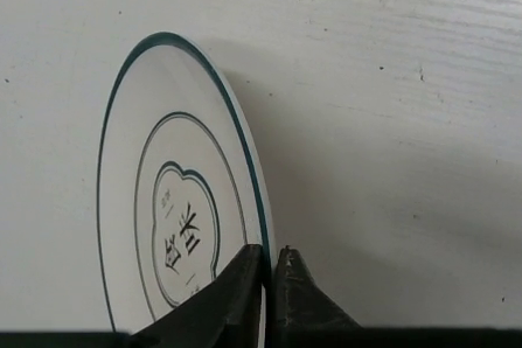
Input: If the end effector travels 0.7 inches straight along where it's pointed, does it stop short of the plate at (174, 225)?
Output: yes
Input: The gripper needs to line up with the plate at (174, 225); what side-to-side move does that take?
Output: 4.0 centimetres left.
